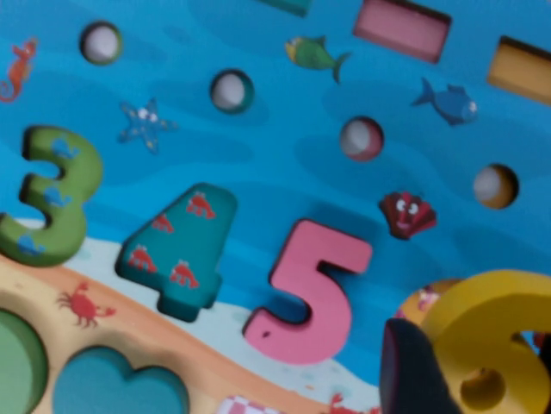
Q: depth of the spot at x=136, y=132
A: Roughly 15.5 cm.
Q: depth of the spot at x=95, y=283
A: Roughly 15.4 cm.
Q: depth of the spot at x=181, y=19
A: Roughly 15.6 cm.
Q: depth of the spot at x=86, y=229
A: Roughly 15.6 cm.
